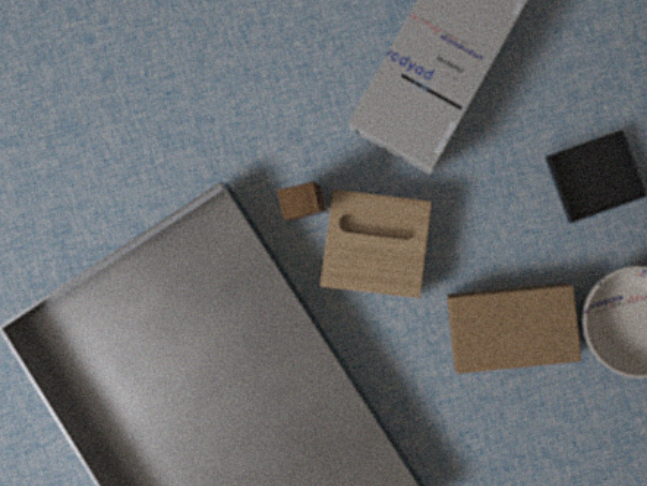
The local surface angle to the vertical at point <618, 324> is 90 degrees.
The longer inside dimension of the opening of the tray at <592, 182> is 61 millimeters.
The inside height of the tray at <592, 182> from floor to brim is 9 millimeters.
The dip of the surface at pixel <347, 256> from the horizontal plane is 0 degrees.
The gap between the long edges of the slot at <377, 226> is 15 millimeters.
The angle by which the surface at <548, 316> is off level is 0 degrees.
